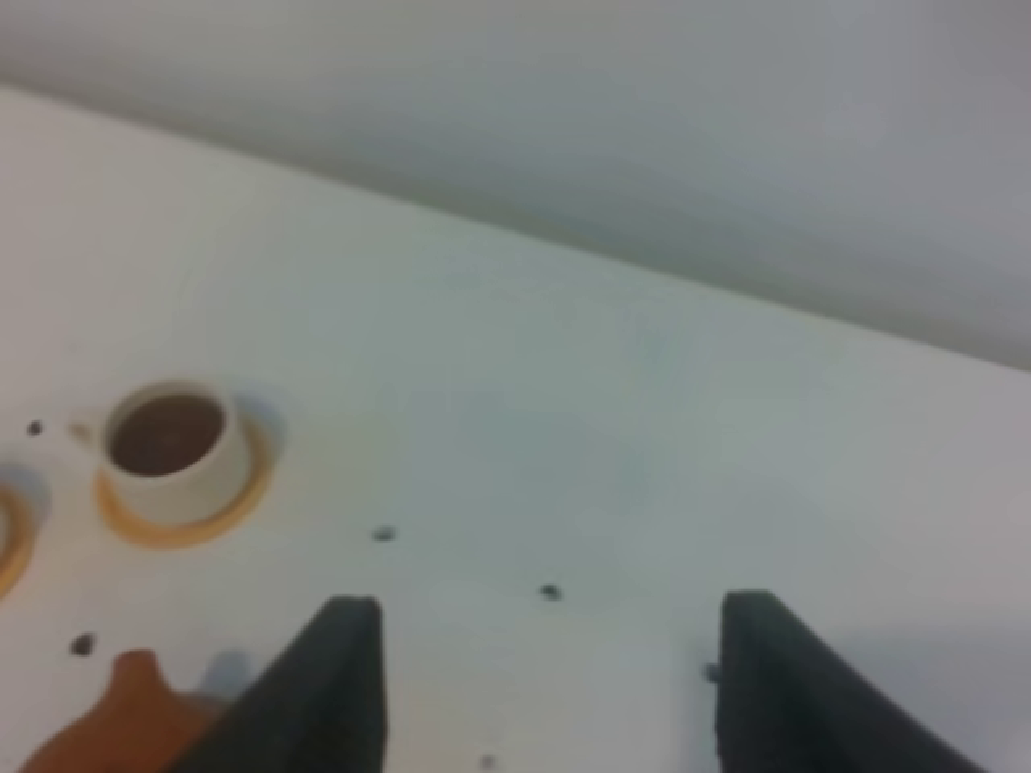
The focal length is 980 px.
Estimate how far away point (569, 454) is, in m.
0.44
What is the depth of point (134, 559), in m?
0.41
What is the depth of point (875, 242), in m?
0.51
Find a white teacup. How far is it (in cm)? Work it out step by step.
Location: (173, 487)
Edges: (138, 390), (208, 517)
Size in pixels = √((208 − 138)² + (517 − 390)²) = 145 px
Real size ≈ 6.1 cm
Depth = focal length × real size / size in pixels = 980 × 6.1 / 145 = 41.2 cm
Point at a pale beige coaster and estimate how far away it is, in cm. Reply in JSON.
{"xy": [16, 556], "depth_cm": 40.4}
